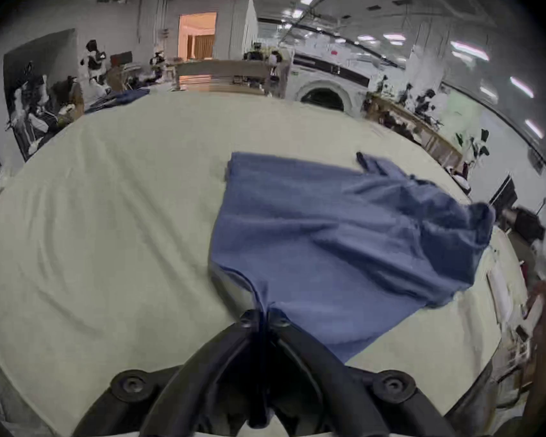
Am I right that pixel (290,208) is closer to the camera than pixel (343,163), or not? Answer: Yep.
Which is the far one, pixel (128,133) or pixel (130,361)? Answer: Pixel (128,133).
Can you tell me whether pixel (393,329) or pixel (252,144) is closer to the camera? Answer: Pixel (393,329).
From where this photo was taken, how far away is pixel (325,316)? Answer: 14.6 cm.
